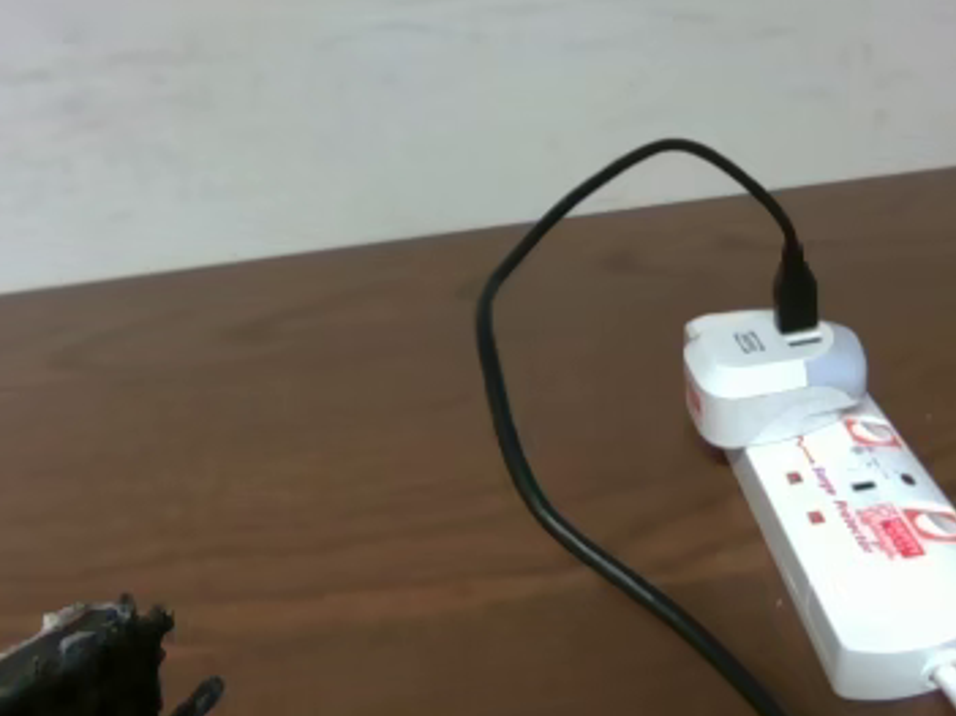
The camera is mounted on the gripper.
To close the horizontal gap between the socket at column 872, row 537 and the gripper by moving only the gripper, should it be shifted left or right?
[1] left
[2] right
2
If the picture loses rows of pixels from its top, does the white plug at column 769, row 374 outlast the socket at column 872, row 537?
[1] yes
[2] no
2
